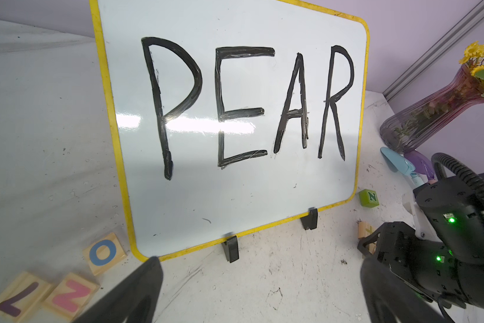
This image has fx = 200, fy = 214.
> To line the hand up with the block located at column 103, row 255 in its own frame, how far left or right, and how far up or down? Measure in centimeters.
Left: 17.4cm / down: 9.7cm.
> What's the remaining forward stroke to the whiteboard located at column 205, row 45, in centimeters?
Approx. 17.4cm.
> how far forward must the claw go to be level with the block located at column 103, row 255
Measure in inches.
Approx. 3.3in.
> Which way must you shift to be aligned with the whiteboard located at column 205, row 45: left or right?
Left.
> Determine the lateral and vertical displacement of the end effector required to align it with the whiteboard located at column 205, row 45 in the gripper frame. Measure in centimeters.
Left: 6.2cm / up: 9.2cm.
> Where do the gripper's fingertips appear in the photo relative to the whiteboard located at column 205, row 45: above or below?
Below.
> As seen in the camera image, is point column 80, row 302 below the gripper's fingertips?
Yes.
